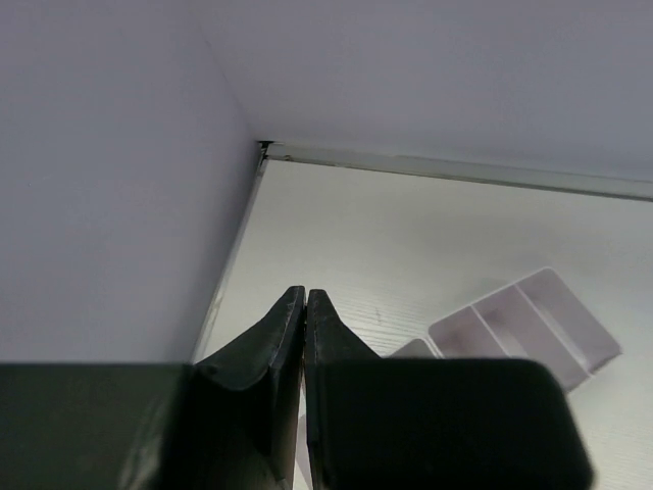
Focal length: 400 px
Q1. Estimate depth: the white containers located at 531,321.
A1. roughly 13.7 inches

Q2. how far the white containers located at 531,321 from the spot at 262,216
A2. roughly 13.3 inches

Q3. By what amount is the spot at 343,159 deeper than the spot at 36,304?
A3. roughly 9.8 inches

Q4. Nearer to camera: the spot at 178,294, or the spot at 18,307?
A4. the spot at 18,307

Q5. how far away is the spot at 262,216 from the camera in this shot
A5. roughly 20.9 inches

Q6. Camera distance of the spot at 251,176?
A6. roughly 23.8 inches

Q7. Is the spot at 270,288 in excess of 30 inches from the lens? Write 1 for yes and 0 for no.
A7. 0

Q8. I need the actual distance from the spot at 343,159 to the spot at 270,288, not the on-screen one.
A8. roughly 8.0 inches

